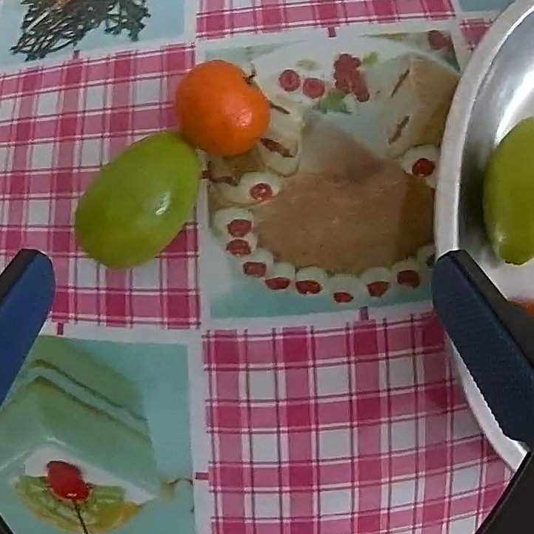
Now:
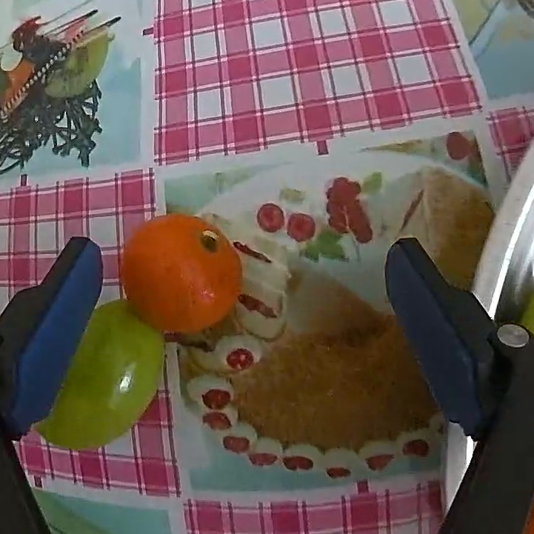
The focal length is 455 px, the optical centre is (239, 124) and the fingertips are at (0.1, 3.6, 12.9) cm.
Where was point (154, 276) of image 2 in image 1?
[200, 103]
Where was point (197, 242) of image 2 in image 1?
[239, 78]
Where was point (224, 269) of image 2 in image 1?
[257, 103]
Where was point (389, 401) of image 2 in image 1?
[385, 233]
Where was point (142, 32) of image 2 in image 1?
out of view
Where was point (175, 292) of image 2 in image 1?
[217, 117]
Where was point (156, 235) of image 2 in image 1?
[204, 73]
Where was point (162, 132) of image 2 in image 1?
[203, 16]
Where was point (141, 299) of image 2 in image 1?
[187, 122]
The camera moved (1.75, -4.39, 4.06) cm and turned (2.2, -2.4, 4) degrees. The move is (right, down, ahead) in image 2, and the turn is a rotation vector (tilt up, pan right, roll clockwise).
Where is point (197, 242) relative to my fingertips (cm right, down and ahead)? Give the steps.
In image 1: (239, 78)
Lens distortion: small
With the camera's turn undone = (239, 78) rotated by (-2.2, 2.4, -4) degrees = (255, 95)
Shift in y = 95 - 242 = -147 px
Pixels from centre = 95 - 124 = -29 px
Depth = (focal length * move down - pixels from centre * move ahead) / shift = (455 * (-4.39) - (-29) * 4.06) / (-147) = (-1997.45 - (-117.74)) / (-147) = -1879.71 / (-147) = 12.8 cm
Right of the camera = (x - centre x) * depth / focal length = (197 - 239) * 12.8 / 455 = -1.2 cm
Down from the camera = (y - centre y) * depth / focal length = (242 - 124) * 12.8 / 455 = 3.3 cm
Offset = (right, down, depth) - fingertips = (-1.2, 3.3, 12.8) - (0.1, 3.6, 12.9) = (-1.3, -0.3, -0.1) cm
Between the fingers? yes
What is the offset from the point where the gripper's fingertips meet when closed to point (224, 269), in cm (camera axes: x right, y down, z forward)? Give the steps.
In image 1: (257, 103)
Lens distortion: small
With the camera's turn undone = (257, 103) rotated by (-2.2, 2.4, -4) degrees = (275, 119)
Shift in y = 119 - 269 = -150 px
Pixels from centre = 119 - 124 = -5 px
Depth = (focal length * move down - pixels from centre * move ahead) / shift = (455 * (-4.39) - (-5) * 4.06) / (-150) = (-1997.45 - (-20.3)) / (-150) = -1977.15 / (-150) = 13.2 cm
Right of the camera = (x - centre x) * depth / focal length = (224 - 239) * 13.2 / 455 = -0.4 cm
Down from the camera = (y - centre y) * depth / focal length = (269 - 124) * 13.2 / 455 = 4.2 cm
Offset = (right, down, depth) - fingertips = (-0.4, 4.2, 13.2) - (0.1, 3.6, 12.9) = (-0.5, 0.6, 0.3) cm
Between the fingers? yes
